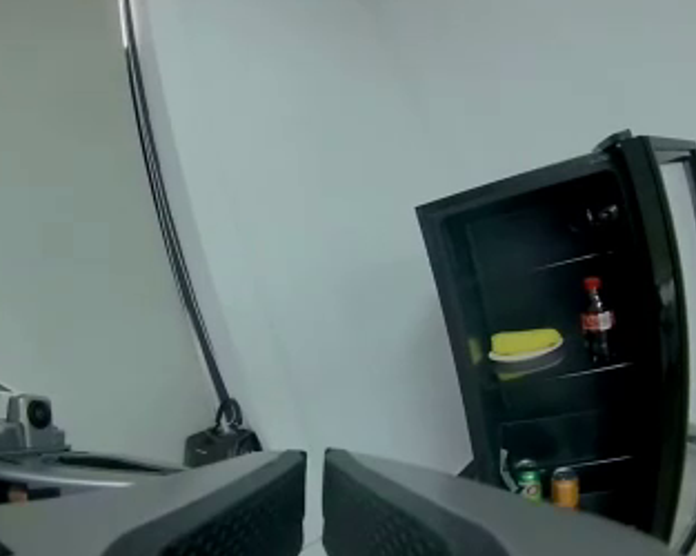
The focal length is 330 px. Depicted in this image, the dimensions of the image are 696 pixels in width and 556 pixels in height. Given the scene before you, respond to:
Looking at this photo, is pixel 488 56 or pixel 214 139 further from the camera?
pixel 488 56

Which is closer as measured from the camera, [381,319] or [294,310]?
[294,310]

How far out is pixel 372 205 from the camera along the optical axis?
110.9cm

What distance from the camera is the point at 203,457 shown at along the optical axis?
0.790 m

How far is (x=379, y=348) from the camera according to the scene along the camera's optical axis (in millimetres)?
1032

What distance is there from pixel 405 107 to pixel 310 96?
47.8 cm

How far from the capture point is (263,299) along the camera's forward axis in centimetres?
83.2

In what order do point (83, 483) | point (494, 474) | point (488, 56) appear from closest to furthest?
point (83, 483) < point (494, 474) < point (488, 56)

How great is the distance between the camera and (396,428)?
1.035 meters

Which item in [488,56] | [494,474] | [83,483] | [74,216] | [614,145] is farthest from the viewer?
[488,56]

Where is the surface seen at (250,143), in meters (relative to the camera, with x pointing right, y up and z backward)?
(-0.267, 0.375, -0.873)

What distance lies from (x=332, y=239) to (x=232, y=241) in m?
0.306

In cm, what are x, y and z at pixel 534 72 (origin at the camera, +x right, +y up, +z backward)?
(64.1, 69.9, -97.7)

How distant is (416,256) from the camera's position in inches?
47.21

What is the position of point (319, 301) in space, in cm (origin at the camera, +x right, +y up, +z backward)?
(-8.0, -6.5, -93.1)

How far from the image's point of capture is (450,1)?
1.093 metres

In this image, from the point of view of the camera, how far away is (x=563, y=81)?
92.0 centimetres

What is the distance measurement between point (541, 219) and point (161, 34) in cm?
112.1

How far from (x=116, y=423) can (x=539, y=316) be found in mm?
1156

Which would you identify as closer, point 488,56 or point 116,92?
point 116,92

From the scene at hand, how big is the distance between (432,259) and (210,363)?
669mm

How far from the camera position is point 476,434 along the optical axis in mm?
627

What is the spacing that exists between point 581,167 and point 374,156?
76.3 centimetres
